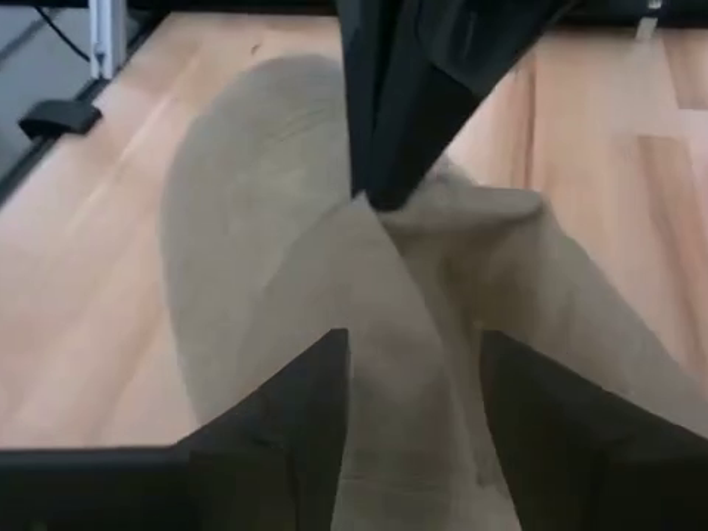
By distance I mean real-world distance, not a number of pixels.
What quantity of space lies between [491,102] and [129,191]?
9.87 inches

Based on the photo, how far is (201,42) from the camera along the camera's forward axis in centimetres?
41.9

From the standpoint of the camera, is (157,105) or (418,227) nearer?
(418,227)

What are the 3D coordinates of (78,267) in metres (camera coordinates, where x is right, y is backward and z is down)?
(-0.159, -0.282, 0.001)

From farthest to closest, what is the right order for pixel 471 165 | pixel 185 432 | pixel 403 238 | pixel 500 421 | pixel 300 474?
1. pixel 471 165
2. pixel 185 432
3. pixel 403 238
4. pixel 500 421
5. pixel 300 474

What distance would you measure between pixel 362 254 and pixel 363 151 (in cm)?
2.5

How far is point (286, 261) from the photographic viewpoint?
0.453 feet

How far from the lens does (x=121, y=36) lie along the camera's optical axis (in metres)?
0.406

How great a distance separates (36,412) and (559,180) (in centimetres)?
30.2

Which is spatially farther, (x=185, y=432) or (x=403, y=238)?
(x=185, y=432)

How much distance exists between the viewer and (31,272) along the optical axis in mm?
284

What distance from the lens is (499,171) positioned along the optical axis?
11.39 inches

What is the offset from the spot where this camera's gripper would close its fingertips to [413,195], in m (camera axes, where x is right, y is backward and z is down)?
(0.000, -0.014, -0.037)

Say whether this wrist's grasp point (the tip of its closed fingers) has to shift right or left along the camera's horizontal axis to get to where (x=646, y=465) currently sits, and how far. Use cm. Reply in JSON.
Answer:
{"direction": "right", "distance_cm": 1.7}

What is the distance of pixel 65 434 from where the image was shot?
0.731 feet

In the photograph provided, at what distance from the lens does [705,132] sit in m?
0.289

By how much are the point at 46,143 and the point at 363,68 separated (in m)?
0.335

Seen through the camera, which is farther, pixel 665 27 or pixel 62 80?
pixel 62 80

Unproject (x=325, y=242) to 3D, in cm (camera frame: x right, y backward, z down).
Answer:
(-0.8, -13.0, -0.6)

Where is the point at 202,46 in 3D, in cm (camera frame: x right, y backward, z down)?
(-12.9, -41.5, -18.8)

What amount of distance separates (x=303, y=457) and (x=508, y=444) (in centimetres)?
4.4

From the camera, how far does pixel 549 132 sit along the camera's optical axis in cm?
30.5

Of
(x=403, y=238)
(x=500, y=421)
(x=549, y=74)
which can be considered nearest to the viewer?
(x=500, y=421)

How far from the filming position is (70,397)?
234 millimetres

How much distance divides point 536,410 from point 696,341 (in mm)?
189

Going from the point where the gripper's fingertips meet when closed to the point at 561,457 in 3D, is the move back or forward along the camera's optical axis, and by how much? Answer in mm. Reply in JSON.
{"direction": "back", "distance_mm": 40}

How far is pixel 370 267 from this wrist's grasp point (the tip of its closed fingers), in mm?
24
